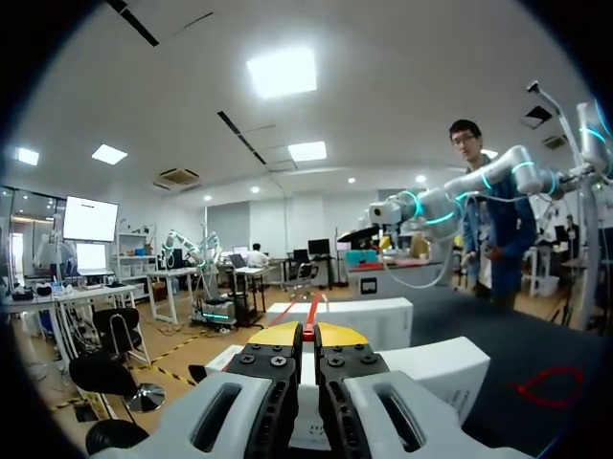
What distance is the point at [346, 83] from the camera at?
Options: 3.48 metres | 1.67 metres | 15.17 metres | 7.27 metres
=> 1.67 metres
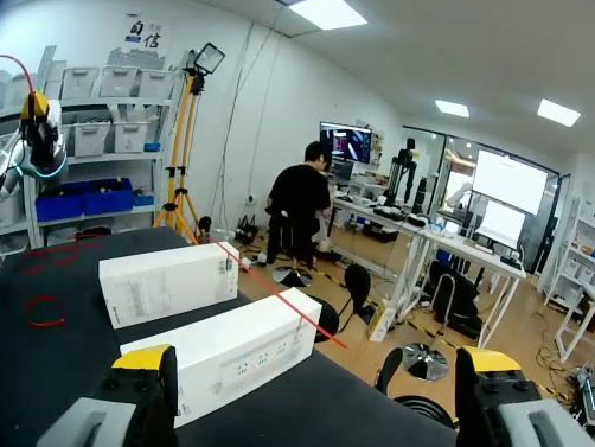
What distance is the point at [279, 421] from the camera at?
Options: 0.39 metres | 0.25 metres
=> 0.25 metres
